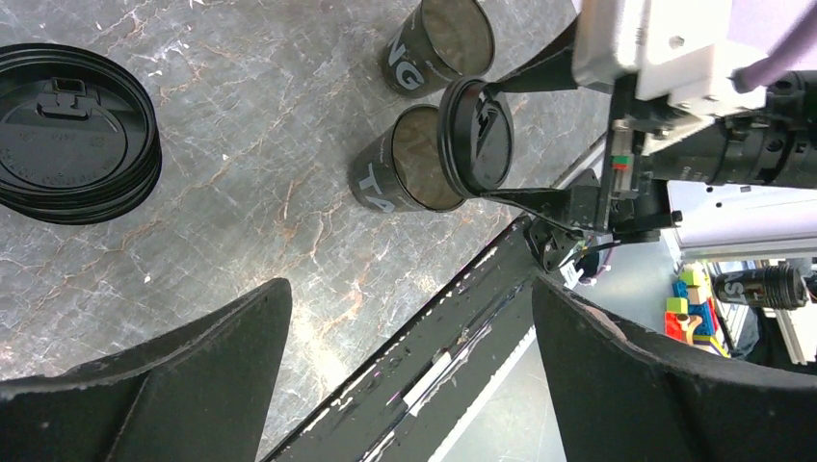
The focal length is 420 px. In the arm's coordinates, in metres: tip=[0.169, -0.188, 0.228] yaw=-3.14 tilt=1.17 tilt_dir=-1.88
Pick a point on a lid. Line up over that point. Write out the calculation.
Lid: pixel (475, 134)
Going straight down, the gripper lands at: (249, 300)
Offset right in the picture ≈ 0.102 m
Offset up in the picture ≈ 0.107 m
Picture right, in the arm's axes = (cos(yaw), sin(yaw)) = (cos(-3.14), sin(-3.14)) = (-1.000, -0.002)
Picture up, in the arm's axes = (-sin(yaw), cos(yaw)) = (0.002, -1.000)
Move = offset right × picture right + offset up × picture up = 0.102 × (-1.000, -0.002) + 0.107 × (0.002, -1.000) = (-0.102, -0.107) m
Goal = tip + move = (0.169, -0.188) + (-0.102, -0.107) = (0.067, -0.295) m
Distance to move = √((-0.102)² + (-0.107)²) = 0.148 m
Already lined up (within 0.02 m)? 0.148 ≥ 0.02, so no
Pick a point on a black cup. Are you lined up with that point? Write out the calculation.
Black cup: pixel (452, 26)
Going straight down, the gripper lands at: (249, 300)
Offset right in the picture ≈ 0.161 m
Offset up in the picture ≈ 0.271 m
Picture right, in the arm's axes = (cos(yaw), sin(yaw)) = (cos(-3.14), sin(-3.14)) = (-1.000, -0.002)
Picture up, in the arm's axes = (-sin(yaw), cos(yaw)) = (0.002, -1.000)
Move = offset right × picture right + offset up × picture up = 0.161 × (-1.000, -0.002) + 0.271 × (0.002, -1.000) = (-0.160, -0.271) m
Goal = tip + move = (0.169, -0.188) + (-0.160, -0.271) = (0.009, -0.459) m
Distance to move = √((-0.160)² + (-0.271)²) = 0.315 m
Lined up (within 0.02 m)? 0.315 ≥ 0.02, so no
